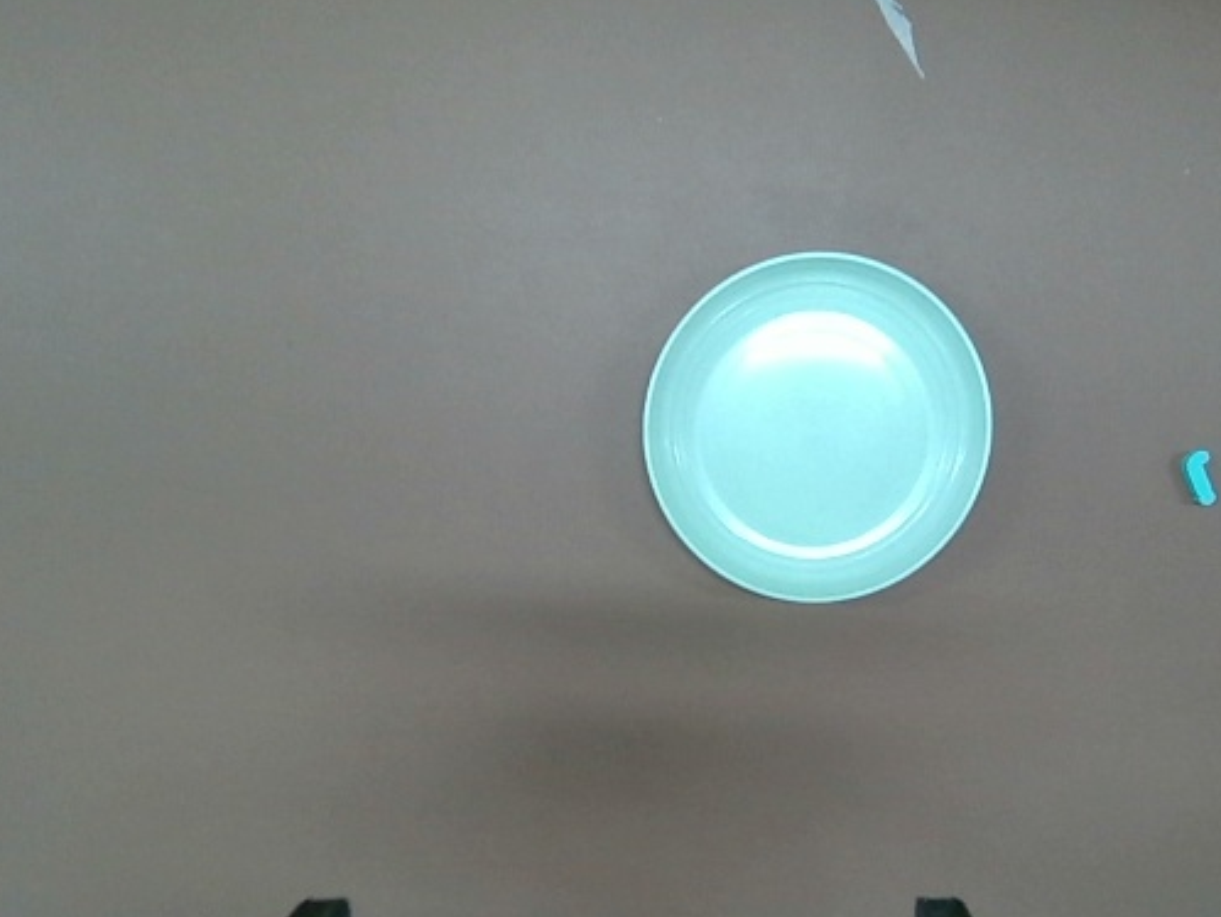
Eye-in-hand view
The true width of the green plate is 7.7 inches.
